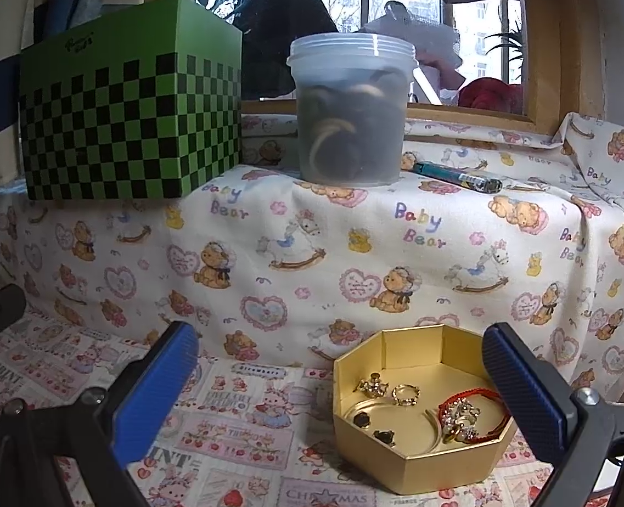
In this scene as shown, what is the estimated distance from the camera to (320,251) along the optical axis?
22.9 cm

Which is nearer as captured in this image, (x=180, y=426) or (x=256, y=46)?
(x=180, y=426)

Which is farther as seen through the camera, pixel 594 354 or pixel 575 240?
pixel 594 354

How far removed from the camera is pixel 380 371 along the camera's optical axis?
0.829ft

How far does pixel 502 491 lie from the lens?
0.133 m

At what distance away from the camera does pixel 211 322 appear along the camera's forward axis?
0.261 m

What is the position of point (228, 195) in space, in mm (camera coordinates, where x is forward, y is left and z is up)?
(219, 57, 38)

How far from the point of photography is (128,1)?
24.5cm

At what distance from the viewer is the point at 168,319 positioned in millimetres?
269

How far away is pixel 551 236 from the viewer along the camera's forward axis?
198mm

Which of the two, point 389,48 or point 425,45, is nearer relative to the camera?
point 389,48

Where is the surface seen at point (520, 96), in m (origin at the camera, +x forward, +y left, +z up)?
(0.322, -0.255, 0.190)

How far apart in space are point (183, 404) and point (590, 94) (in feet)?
1.618

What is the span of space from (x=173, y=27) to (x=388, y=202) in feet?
0.578

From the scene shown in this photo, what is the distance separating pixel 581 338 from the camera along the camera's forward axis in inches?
7.90

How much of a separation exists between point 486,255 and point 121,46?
0.923 ft

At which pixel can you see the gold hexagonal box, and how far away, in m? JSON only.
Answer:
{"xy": [421, 411], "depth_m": 0.206}

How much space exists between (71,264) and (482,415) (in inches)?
14.23
